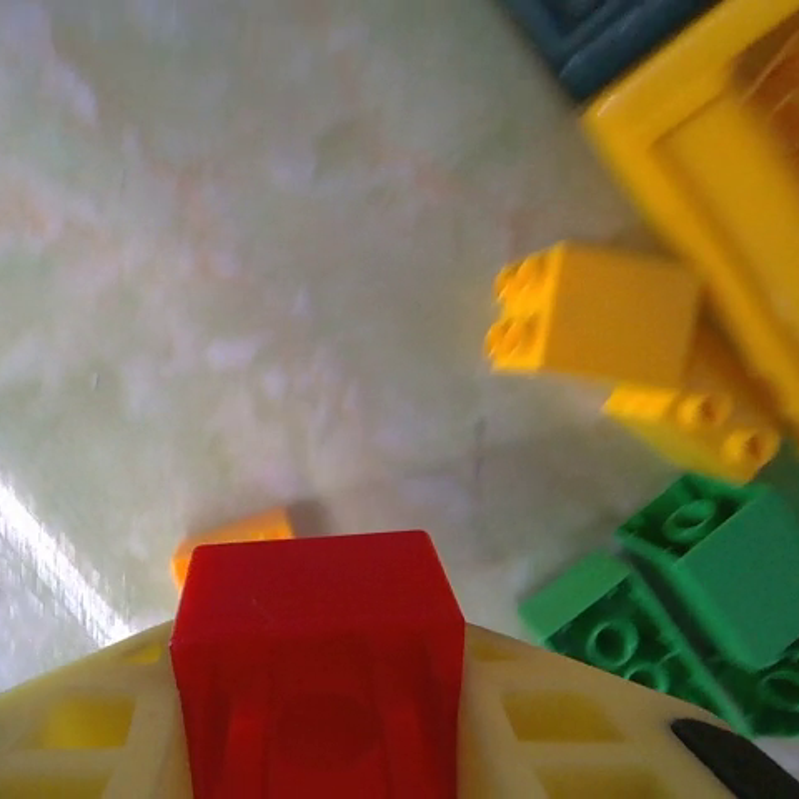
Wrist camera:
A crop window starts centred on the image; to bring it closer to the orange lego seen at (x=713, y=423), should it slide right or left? right
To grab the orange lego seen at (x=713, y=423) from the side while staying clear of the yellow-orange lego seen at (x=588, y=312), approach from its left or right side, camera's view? right
